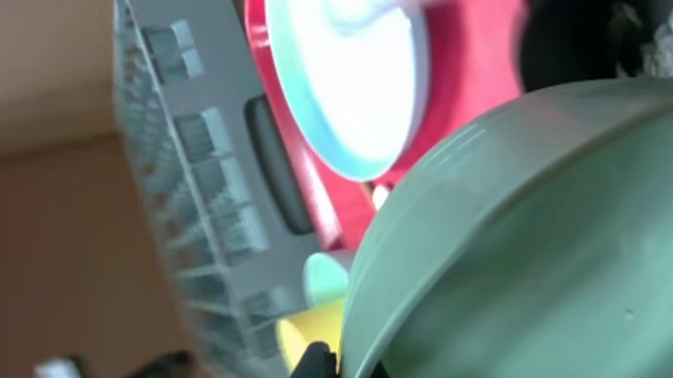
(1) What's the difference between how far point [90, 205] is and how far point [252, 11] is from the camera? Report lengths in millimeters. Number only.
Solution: 579
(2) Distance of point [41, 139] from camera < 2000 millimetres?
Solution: Yes
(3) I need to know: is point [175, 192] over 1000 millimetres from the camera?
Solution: No
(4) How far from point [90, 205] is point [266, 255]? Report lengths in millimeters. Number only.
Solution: 676
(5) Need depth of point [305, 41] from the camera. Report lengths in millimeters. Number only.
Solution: 392
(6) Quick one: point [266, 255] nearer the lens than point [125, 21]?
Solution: Yes
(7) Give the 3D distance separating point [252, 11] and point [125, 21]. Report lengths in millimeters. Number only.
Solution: 231
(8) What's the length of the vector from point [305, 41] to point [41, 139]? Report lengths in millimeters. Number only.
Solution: 856
